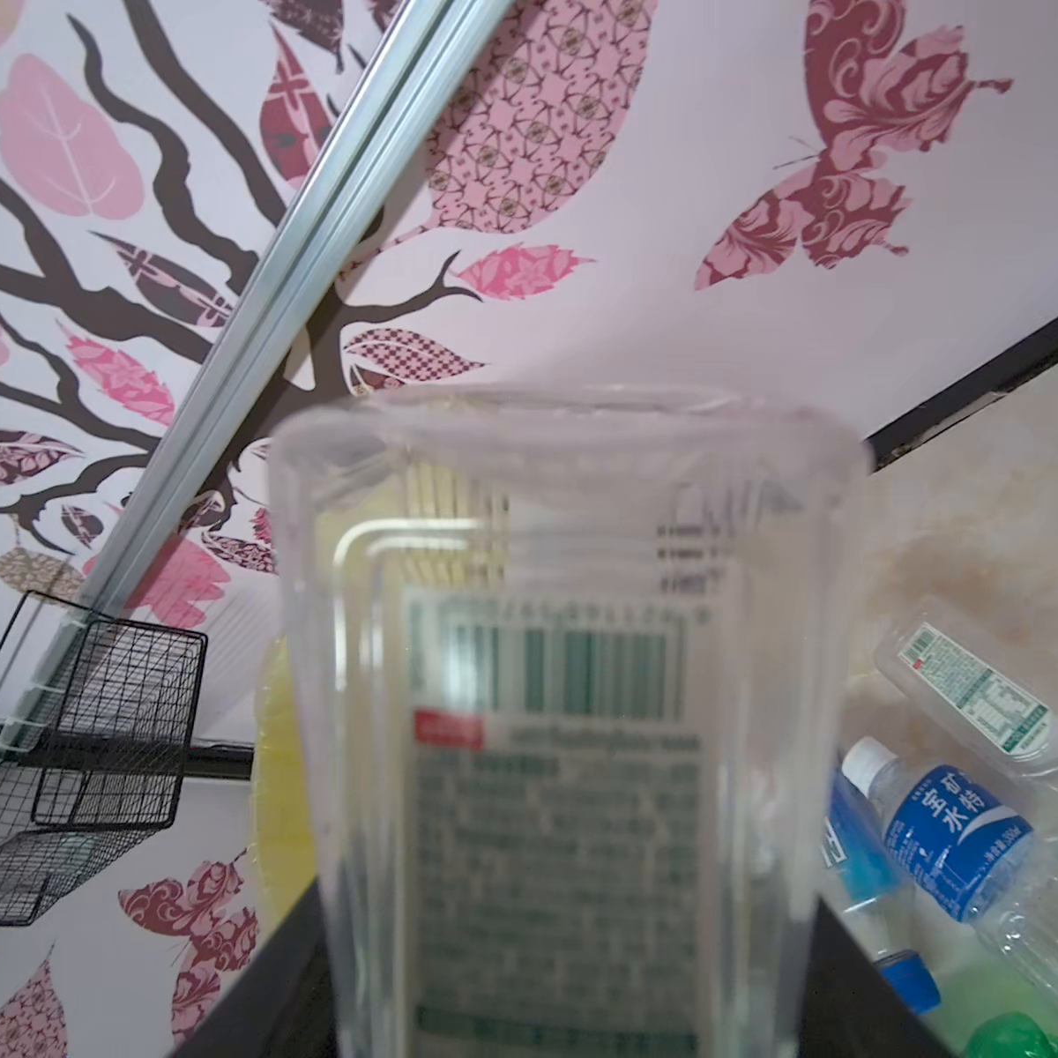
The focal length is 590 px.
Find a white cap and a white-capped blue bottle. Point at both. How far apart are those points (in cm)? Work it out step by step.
White cap: at (867, 758), depth: about 37.2 cm
White-capped blue bottle: at (961, 839), depth: about 31.2 cm
Offset in the image plane: about 2.4 cm
Depth offset = 37.2 - 31.2 = 6.0 cm
Total distance = sqrt(offset in the image plane^2 + depth offset^2) = sqrt(2.4^2 + 6.0^2) = 6.5 cm
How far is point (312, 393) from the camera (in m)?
0.411
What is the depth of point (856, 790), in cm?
37.7
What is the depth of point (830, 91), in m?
0.318
